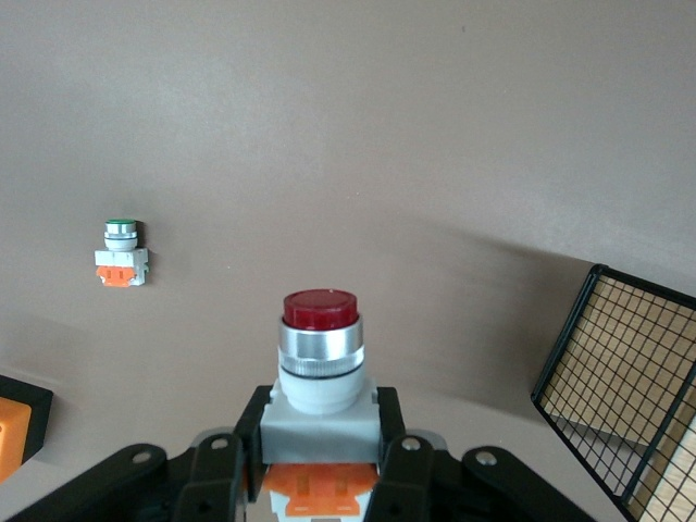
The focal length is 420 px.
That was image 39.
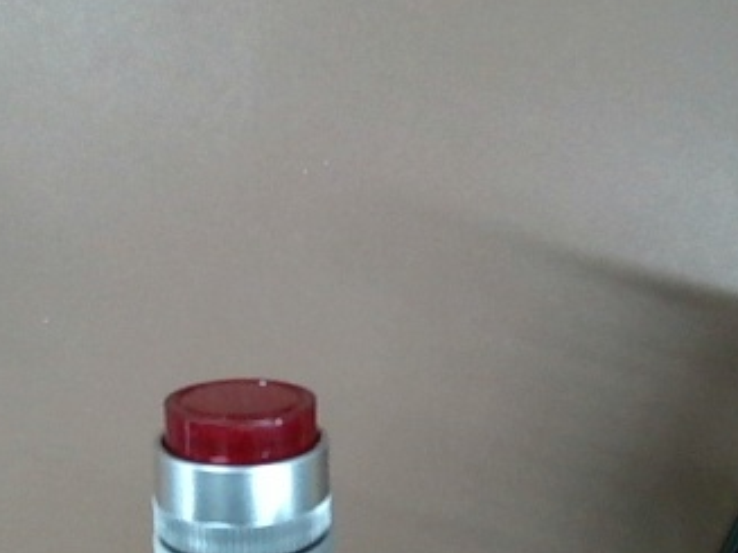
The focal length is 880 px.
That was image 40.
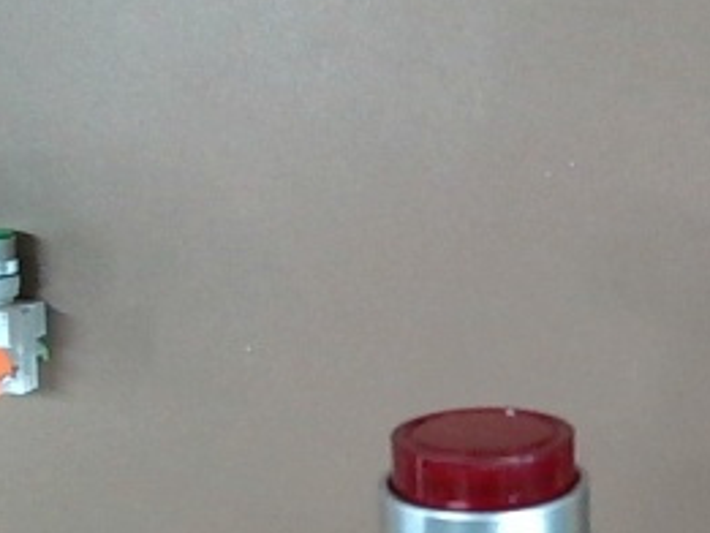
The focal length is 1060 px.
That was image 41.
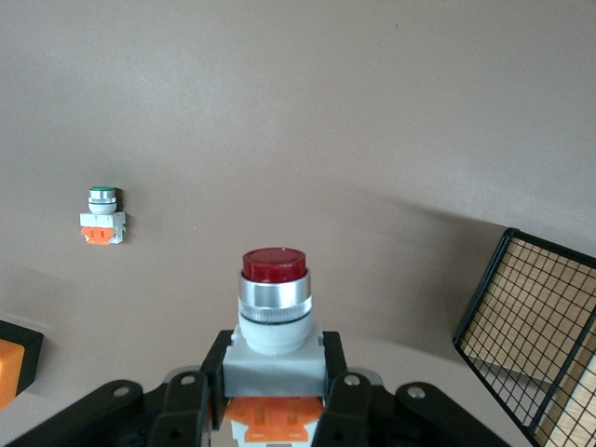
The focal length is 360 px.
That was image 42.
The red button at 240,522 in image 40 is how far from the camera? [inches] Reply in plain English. That's 4.9 inches.
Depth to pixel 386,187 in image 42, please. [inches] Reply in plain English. 16.1 inches.
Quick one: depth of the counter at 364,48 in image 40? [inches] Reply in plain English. It's 15.1 inches away.
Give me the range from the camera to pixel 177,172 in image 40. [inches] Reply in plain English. I'd estimate 15.3 inches.
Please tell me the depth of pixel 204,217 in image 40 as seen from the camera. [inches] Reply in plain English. 15.4 inches, roughly.
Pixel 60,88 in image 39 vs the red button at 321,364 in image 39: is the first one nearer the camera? No.
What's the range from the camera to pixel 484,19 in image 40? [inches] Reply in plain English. I'd estimate 15.1 inches.
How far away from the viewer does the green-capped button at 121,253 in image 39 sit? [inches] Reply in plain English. The green-capped button at 121,253 in image 39 sits about 15.6 inches away.
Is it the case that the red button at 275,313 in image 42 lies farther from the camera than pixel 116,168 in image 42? No.
